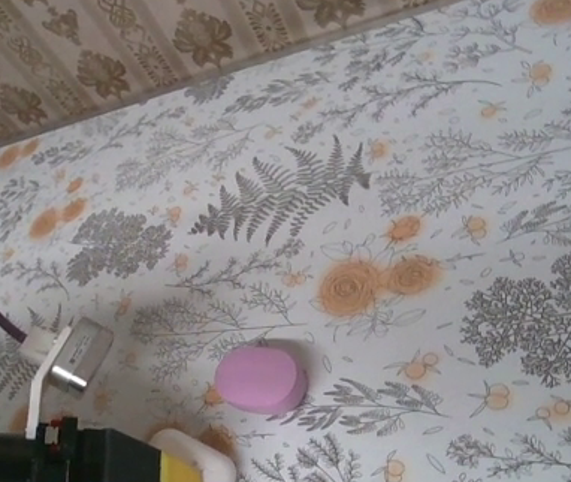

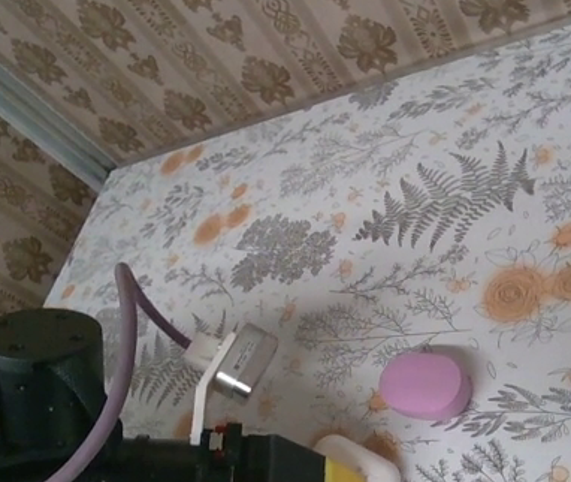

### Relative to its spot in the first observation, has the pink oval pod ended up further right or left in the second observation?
right

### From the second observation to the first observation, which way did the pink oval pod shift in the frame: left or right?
left

